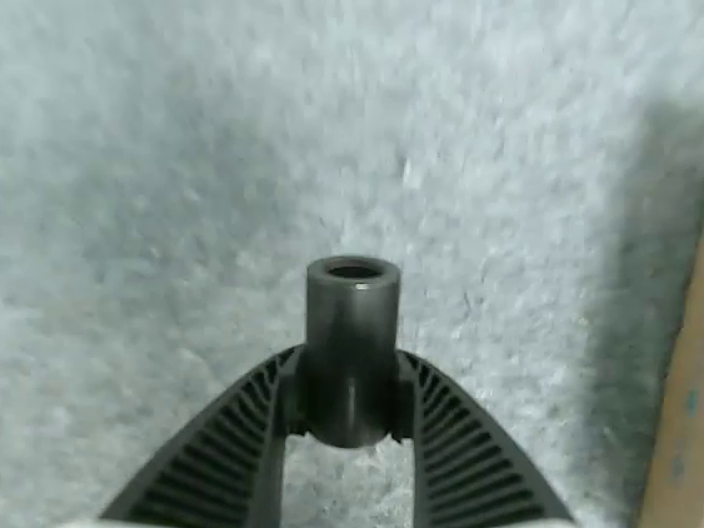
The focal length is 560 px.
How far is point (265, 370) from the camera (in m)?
0.110
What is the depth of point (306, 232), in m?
0.239
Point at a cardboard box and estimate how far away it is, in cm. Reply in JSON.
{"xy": [702, 372], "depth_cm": 18.8}
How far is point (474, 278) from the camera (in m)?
0.228
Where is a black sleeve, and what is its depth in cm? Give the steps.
Pixel: (353, 320)
Edge pixels: (305, 348), (396, 354)
Size in pixels = √((396 - 305)² + (354 - 348)²) = 91 px
Real size ≈ 1.8 cm
Distance from the camera = focal length · real size / size in pixels = 560 · 1.8 / 91 = 11.1 cm
